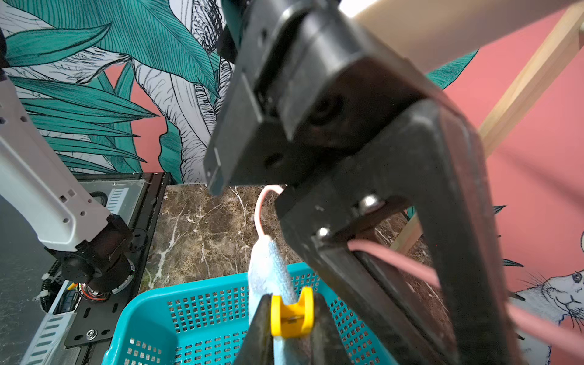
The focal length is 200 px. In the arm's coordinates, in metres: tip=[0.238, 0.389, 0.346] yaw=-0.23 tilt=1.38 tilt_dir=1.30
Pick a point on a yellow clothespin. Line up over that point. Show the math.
Yellow clothespin: at (292, 316)
Where the gripper would land: (290, 304)
Error right in the picture ≈ -0.001 m
Error up in the picture ≈ -0.008 m
Picture right, in the arm's axes = (cos(yaw), sin(yaw)) = (cos(-0.23), sin(-0.23)) = (0.974, -0.228)
Picture up, in the arm's axes = (-sin(yaw), cos(yaw)) = (0.228, 0.974)
Move = error right · picture right + error up · picture up = -0.001 · (0.974, -0.228) + (-0.008) · (0.228, 0.974) = (-0.003, -0.008) m
Target = tip + move = (0.238, 0.389) + (-0.003, -0.008) = (0.235, 0.381) m
Distance to move = √((-0.003)² + (-0.008)²) = 0.009 m
Already lined up (within 0.02 m)? 0.009 < 0.02, so yes
